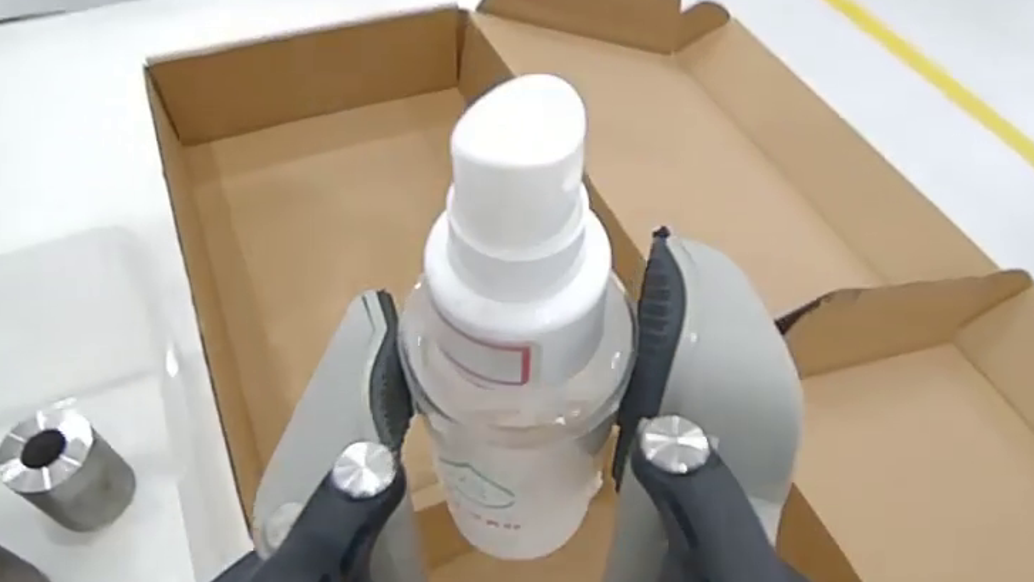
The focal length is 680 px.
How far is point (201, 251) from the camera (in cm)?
37.9
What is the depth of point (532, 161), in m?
0.08
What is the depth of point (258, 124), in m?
0.47
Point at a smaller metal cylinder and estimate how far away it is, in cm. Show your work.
Position in the image: (57, 461)
Opposite edges: (18, 424), (113, 518)
Apparent size = sqrt((113 - 18)^2 + (518 - 424)^2) = 134 px
True size ≈ 5.8 cm
Depth = focal length * true size / apparent size = 680 * 5.8 / 134 = 29.4 cm
